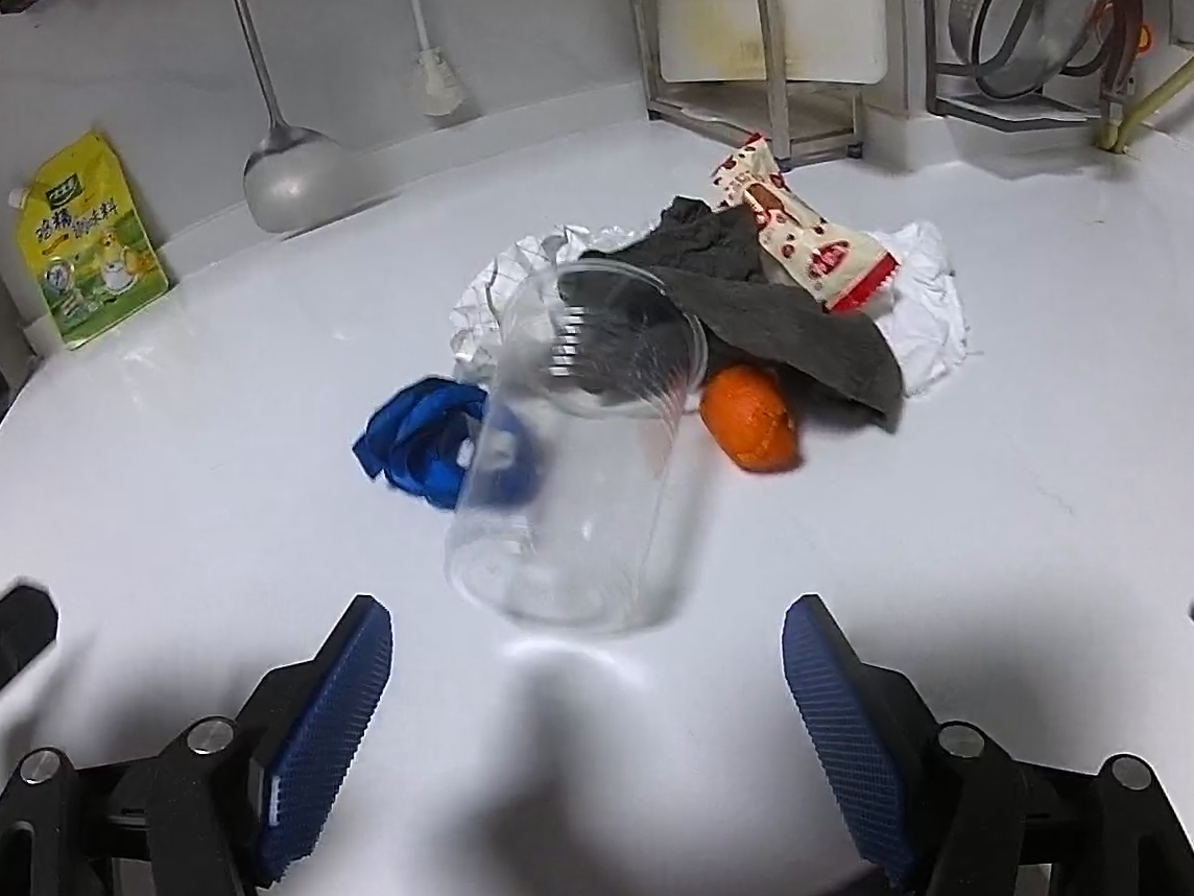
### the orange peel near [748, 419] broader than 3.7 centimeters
no

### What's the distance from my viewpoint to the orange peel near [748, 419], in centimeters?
19.6

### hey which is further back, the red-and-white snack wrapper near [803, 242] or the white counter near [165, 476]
white counter

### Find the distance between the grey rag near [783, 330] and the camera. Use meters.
0.178

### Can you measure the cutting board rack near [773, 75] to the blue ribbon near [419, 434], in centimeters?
34.0

